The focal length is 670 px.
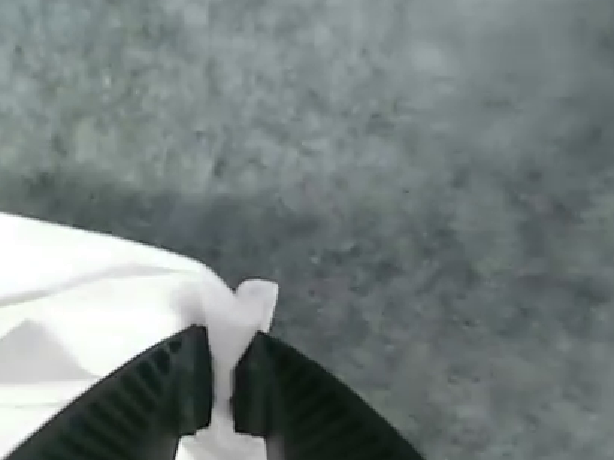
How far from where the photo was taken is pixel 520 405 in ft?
0.499

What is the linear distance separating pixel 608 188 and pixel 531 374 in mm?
43

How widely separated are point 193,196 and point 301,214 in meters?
0.021

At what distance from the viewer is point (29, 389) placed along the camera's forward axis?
125mm

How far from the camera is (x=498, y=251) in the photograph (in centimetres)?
13.9

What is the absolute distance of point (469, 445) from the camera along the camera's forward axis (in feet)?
0.506

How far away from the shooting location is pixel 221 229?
131 millimetres

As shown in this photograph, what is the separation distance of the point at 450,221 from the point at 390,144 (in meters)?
0.020

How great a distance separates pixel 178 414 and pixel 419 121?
6.9 centimetres

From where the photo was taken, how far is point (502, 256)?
140mm

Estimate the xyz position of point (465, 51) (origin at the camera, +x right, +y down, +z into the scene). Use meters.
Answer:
(0.029, -0.032, 0.125)

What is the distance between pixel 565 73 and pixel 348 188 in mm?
45

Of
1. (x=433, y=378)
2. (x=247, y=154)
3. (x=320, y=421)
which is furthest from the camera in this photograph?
(x=433, y=378)

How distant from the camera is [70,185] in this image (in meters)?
0.124

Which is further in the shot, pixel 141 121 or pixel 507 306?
pixel 507 306

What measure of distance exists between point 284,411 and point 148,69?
0.064m

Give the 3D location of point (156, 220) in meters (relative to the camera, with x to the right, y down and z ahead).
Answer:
(-0.029, -0.002, 0.128)

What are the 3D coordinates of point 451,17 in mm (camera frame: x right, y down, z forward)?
(26, -38, 123)

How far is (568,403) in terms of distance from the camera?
153 millimetres

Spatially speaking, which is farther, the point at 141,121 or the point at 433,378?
the point at 433,378

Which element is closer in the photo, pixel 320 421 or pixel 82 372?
pixel 320 421

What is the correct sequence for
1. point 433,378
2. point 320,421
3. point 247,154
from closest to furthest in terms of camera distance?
point 320,421 → point 247,154 → point 433,378

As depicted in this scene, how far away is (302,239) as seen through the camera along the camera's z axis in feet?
0.438
